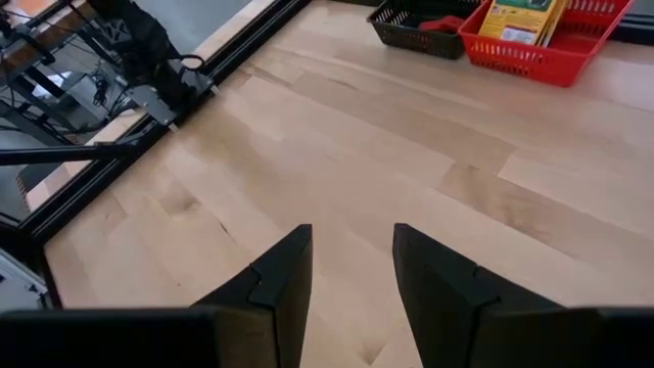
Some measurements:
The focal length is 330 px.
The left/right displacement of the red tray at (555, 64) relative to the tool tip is 0.253 m right.
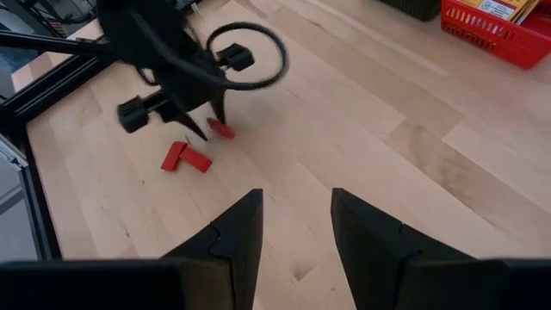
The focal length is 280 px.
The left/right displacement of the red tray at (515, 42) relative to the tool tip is 0.283 m right.
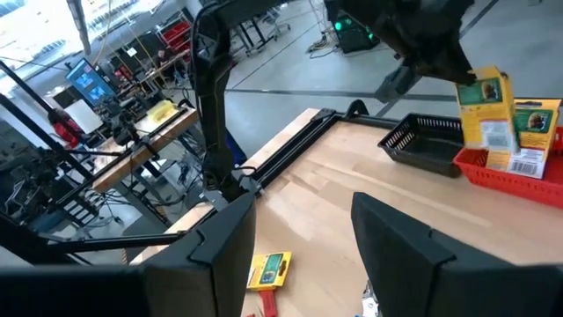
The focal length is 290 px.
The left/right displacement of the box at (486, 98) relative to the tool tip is 0.266 m right.
